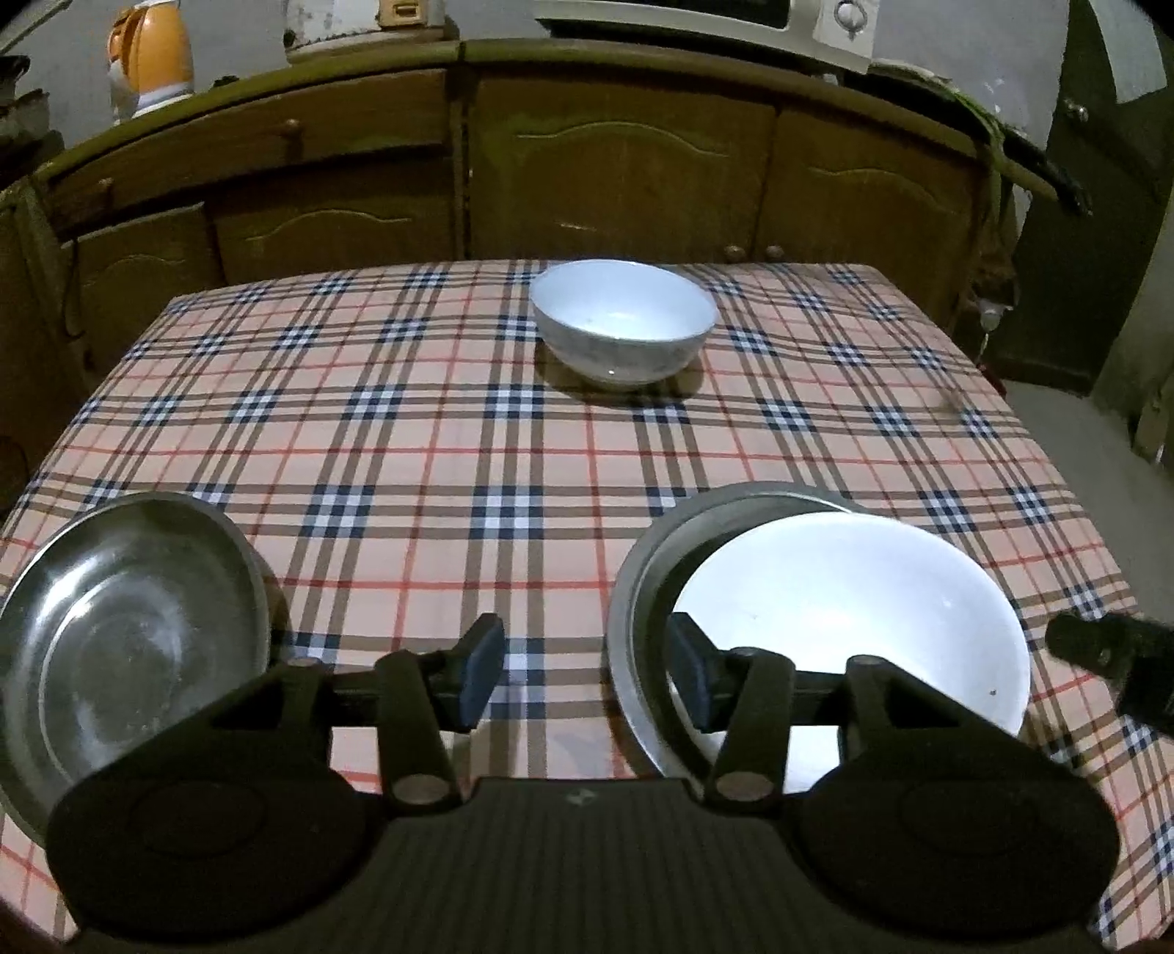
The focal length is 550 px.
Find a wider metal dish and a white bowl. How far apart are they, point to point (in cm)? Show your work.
Wider metal dish: at (646, 558), depth ≈ 23.1 cm
White bowl: at (623, 322), depth ≈ 37.1 cm
Gap in the image plane ≈ 15.1 cm
Depth gap = 37.1 − 23.1 = 14.0 cm
Distance = √(gap in the image plane² + depth gap²) = √(15.1² + 14.0²) = 20.6 cm
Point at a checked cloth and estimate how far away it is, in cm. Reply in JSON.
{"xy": [440, 454], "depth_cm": 30.0}
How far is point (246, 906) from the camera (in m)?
0.04
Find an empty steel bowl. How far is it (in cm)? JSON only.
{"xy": [125, 631], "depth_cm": 19.7}
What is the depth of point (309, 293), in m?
0.43
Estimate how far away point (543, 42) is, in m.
0.42
